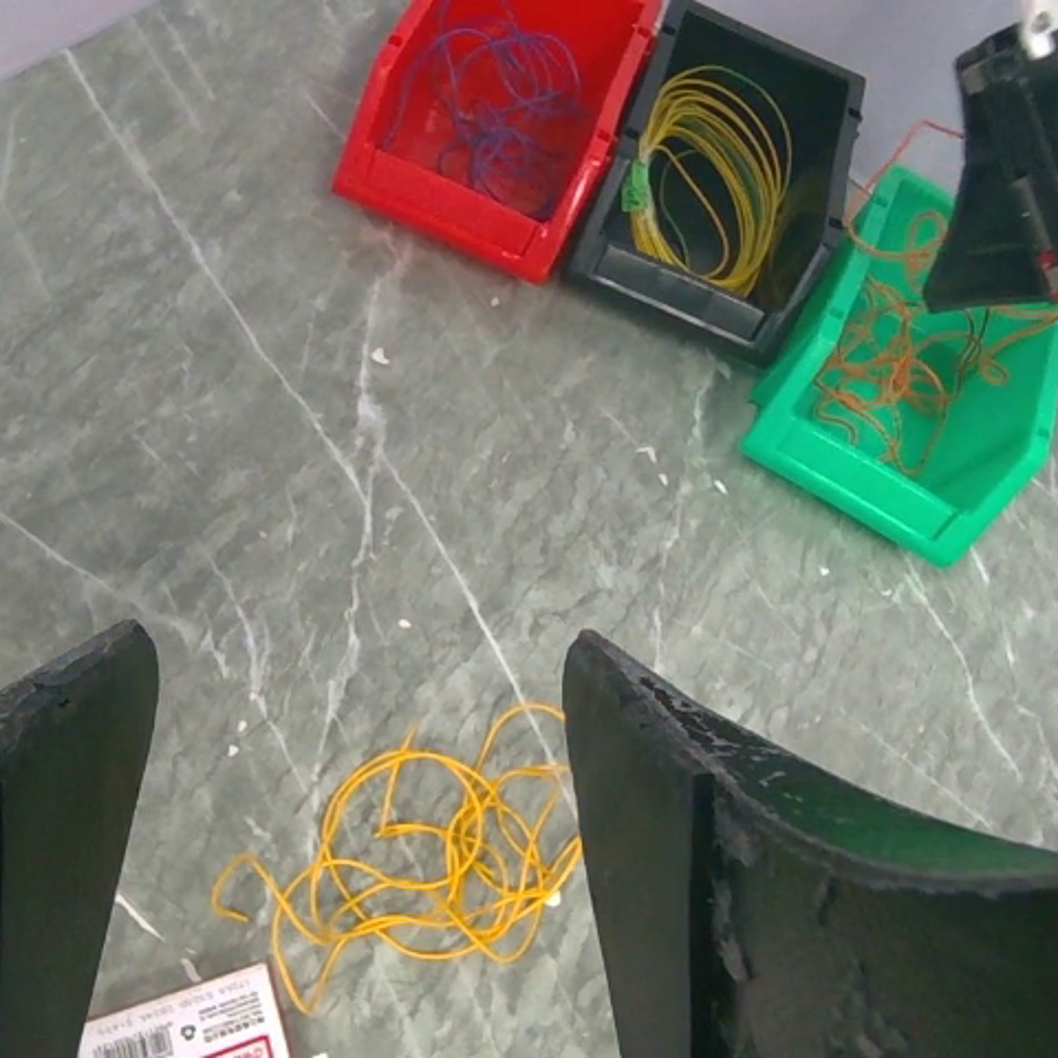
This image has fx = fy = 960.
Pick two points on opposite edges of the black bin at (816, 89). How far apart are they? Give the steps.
Actual size ≈ 12.4 cm
Edge pixels: (619, 137), (845, 238)
Size in pixels = √((845 − 619)² + (238 − 137)²) = 248 px
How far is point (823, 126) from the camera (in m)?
0.535
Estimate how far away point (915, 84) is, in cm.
60.6
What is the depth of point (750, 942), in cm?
7.3
